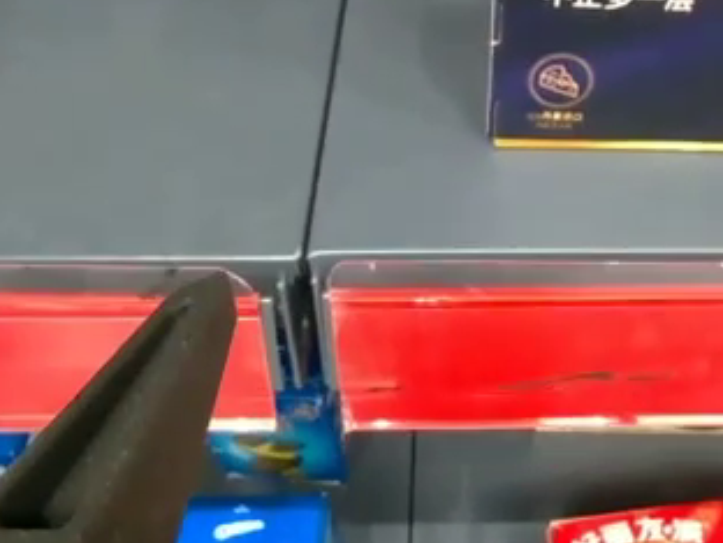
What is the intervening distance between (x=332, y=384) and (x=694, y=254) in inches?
4.14

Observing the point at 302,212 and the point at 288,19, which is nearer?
the point at 302,212

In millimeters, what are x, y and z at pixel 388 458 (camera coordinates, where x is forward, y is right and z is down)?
(608, 23, 151)

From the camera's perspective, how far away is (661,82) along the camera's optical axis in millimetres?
202

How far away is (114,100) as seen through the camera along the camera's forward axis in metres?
0.259

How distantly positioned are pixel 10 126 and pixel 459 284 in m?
0.152

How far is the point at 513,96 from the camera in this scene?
0.698 ft

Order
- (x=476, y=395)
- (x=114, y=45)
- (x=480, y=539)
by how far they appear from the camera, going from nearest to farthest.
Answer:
(x=476, y=395) < (x=114, y=45) < (x=480, y=539)

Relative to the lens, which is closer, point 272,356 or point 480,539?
point 272,356

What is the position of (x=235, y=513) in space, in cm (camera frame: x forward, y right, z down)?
(46.2, -7.4, 14.6)

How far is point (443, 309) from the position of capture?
0.652 ft

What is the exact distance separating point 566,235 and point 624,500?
1.378 ft

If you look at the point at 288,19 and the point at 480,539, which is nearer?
the point at 288,19

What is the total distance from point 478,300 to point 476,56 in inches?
3.90

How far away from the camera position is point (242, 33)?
0.274 meters

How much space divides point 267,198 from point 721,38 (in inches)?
5.18

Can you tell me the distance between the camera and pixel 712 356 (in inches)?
7.64

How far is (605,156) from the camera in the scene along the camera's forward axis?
0.719ft

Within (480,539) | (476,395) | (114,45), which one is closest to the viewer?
(476,395)

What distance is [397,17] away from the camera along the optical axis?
27.3 centimetres

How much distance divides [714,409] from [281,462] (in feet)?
1.325

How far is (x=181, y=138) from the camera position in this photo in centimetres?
24.5

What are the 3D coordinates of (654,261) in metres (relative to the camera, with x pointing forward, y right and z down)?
(0.193, 0.078, -0.003)
